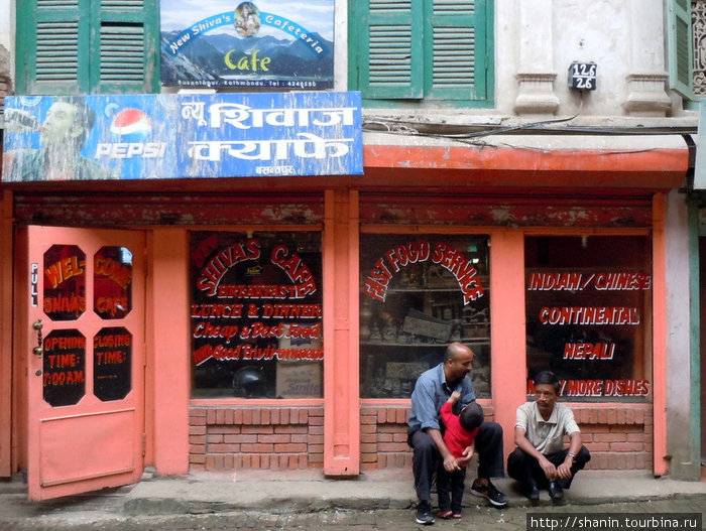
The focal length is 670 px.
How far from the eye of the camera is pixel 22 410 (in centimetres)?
626

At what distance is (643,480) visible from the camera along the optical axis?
6145 millimetres

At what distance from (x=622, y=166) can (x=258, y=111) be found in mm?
3144

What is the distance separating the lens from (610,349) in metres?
6.41

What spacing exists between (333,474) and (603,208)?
3503 mm

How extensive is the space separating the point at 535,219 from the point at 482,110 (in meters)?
1.13

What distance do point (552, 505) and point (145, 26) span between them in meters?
5.60

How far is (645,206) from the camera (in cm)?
628

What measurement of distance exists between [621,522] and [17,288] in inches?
223

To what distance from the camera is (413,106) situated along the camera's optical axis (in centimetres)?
634

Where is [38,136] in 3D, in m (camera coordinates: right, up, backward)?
(-2.60, 1.07, -5.55)

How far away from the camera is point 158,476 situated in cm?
616

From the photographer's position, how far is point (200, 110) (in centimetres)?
561

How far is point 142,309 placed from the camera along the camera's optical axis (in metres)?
6.26

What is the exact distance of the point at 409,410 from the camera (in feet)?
20.3

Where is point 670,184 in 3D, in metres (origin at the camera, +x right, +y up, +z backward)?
(2.84, 0.72, -6.01)

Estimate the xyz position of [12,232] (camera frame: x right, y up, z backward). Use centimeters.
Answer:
(-314, 31, -619)

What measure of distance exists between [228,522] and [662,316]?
425 centimetres
